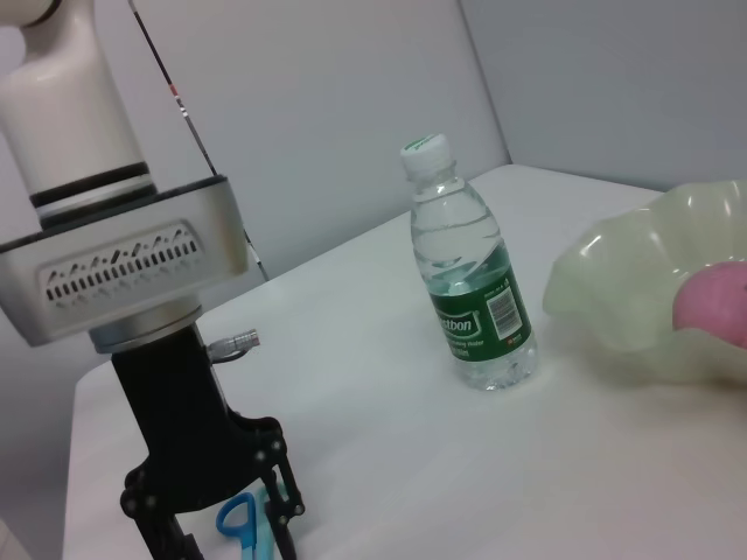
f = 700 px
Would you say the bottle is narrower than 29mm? No.
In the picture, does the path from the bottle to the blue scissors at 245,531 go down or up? Down.
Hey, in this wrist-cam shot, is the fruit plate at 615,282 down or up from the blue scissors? Up.
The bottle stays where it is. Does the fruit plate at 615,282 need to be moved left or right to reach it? Left.
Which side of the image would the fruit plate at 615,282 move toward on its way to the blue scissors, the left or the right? Left.
